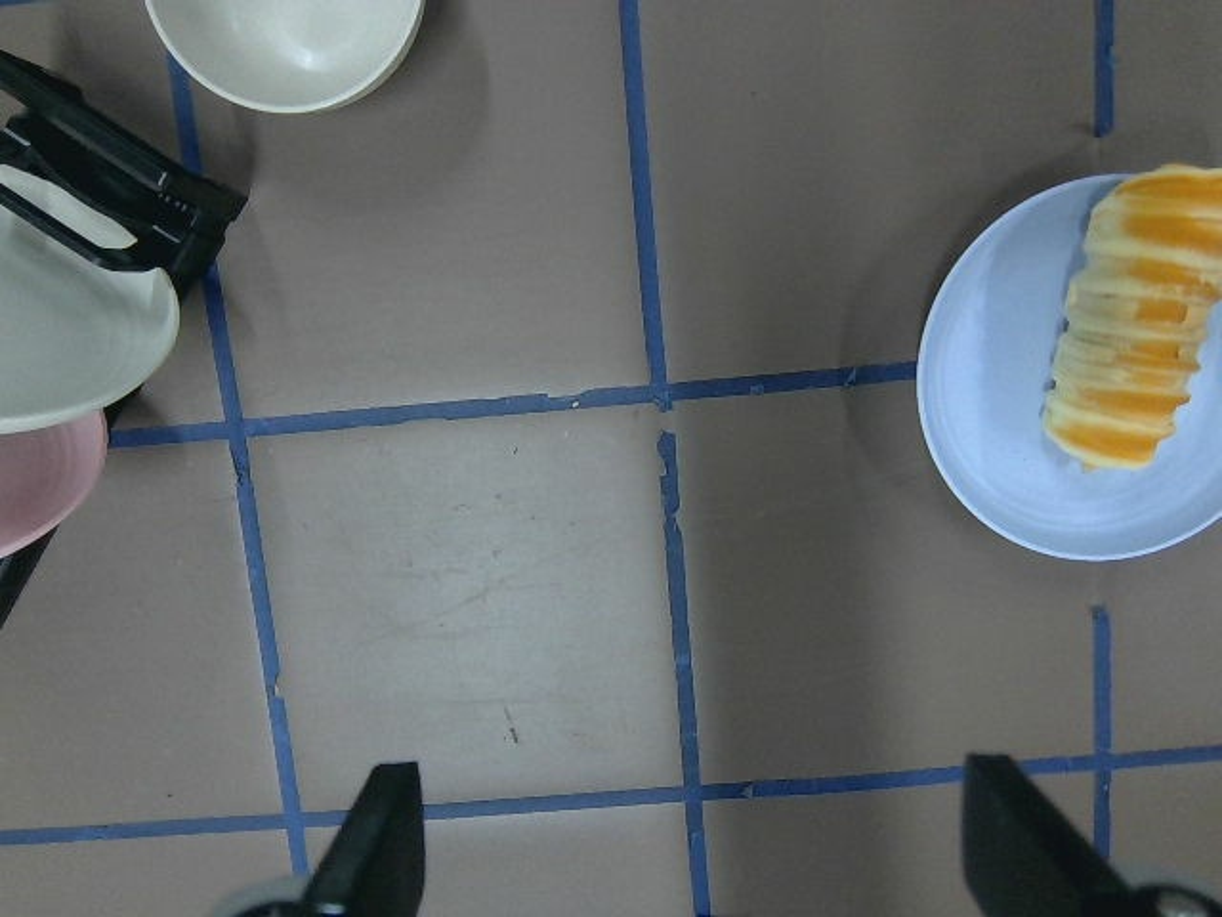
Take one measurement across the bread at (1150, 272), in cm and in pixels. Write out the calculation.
Actual size ≈ 14.8 cm
Opposite edges: (1091, 466), (1183, 166)
Size in pixels = √((1183 − 1091)² + (466 − 166)²) = 314 px
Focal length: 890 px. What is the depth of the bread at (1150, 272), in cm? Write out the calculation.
Distance from the camera = focal length × actual size ÷ size in pixels = 890 × 14.8 ÷ 314 = 41.9 cm
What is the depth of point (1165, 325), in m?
0.43
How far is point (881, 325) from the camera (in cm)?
48.3
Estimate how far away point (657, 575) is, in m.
0.51
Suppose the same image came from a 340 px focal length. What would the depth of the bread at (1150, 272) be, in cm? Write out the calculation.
Distance from the camera = focal length × actual size ÷ size in pixels = 340 × 14.8 ÷ 314 = 16.0 cm
